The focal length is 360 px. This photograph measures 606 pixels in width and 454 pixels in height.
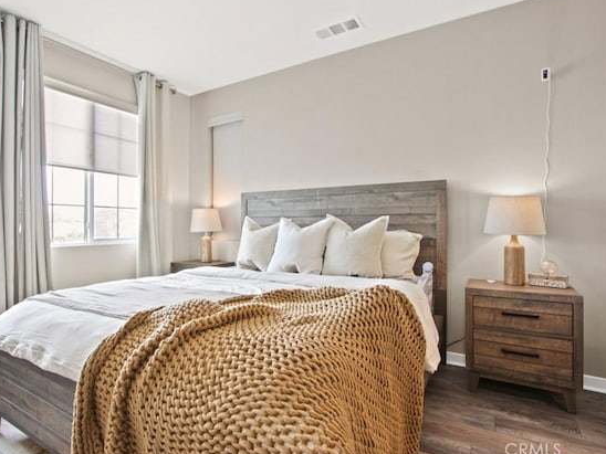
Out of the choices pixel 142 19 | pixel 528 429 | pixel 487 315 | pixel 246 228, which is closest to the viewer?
pixel 528 429

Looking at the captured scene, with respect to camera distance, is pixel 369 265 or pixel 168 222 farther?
pixel 168 222

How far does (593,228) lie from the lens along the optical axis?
2.46 m

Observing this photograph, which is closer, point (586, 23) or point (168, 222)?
point (586, 23)

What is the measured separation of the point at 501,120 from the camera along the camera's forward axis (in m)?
2.72

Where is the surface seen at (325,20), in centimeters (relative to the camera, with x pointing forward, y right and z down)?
(282, 17, -163)

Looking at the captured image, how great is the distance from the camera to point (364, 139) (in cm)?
324

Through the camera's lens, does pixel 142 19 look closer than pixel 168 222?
Yes

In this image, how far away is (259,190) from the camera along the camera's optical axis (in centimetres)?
381

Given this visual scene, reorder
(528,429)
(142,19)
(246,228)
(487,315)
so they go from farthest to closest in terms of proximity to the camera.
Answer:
(246,228)
(142,19)
(487,315)
(528,429)

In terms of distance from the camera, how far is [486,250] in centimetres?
275

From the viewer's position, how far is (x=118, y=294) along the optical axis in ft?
6.19

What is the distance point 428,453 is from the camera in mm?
1707

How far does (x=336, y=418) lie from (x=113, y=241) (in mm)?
3387

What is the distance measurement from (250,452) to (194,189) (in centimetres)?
392

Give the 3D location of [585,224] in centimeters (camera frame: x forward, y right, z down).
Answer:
(248, 186, -2)

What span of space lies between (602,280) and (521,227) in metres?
0.69

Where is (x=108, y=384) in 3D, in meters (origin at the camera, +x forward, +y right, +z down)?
(1.08, -0.60, 0.49)

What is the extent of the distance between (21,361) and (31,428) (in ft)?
0.96

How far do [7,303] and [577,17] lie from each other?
177 inches

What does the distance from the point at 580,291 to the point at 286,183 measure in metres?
2.47

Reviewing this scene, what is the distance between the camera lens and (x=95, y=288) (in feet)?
6.58

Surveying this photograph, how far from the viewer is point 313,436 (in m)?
0.70
